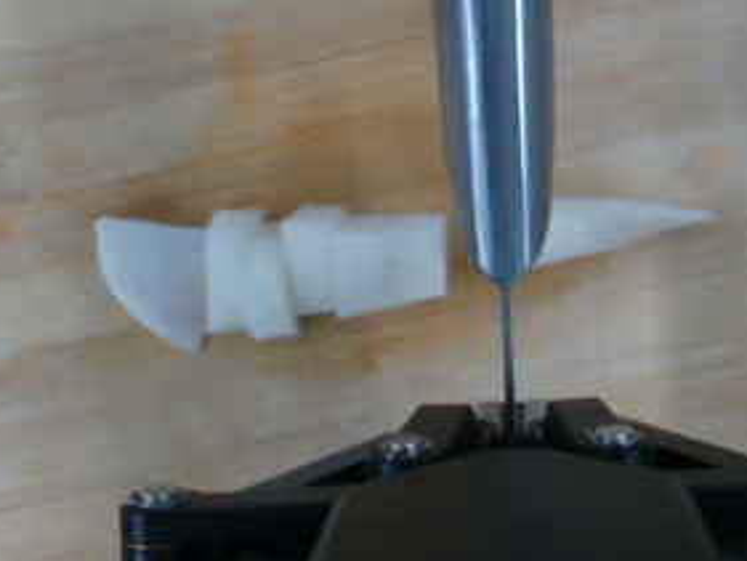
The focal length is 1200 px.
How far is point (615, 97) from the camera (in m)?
0.332
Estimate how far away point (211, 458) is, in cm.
34.1
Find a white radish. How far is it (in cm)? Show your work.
Location: (147, 251)
Edge pixels: (150, 224), (150, 328)
Apparent size = 328 − 224 = 104 px
Physical size ≈ 2.8 cm
Depth = focal length × physical size / apparent size = 1200 × 2.8 / 104 = 32.3 cm
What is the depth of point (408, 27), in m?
0.331
